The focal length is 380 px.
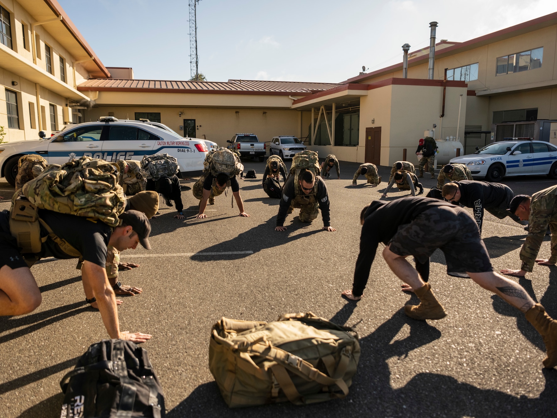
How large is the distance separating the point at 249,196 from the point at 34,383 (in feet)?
27.6

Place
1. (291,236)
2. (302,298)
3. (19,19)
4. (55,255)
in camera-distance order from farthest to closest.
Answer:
(19,19), (291,236), (302,298), (55,255)

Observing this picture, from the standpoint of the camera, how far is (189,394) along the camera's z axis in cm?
245

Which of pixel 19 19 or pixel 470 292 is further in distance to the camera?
pixel 19 19

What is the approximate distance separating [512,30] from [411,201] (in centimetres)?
2257

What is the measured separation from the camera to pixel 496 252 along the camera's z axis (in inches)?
222

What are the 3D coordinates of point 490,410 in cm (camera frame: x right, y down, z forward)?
(129, 123, 236)

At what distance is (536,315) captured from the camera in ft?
9.16

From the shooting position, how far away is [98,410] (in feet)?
6.37

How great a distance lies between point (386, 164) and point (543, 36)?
10.1 meters

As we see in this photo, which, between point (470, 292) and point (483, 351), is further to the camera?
point (470, 292)

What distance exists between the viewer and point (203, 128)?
28019 millimetres

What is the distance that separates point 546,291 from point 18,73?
17546mm

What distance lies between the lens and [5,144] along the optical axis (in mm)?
10007

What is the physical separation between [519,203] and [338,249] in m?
2.34

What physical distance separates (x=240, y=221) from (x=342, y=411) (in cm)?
535

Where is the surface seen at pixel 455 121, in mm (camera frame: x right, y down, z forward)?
(9583, -4765, 20947)

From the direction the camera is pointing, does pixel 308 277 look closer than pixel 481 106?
Yes

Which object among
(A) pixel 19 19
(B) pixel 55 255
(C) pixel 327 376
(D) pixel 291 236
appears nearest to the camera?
(C) pixel 327 376

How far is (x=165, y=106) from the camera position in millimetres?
26566

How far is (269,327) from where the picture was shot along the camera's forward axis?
2570 mm

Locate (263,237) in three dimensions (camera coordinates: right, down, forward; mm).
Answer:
(-256, 471, 6288)

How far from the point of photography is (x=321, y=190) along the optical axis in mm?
6572
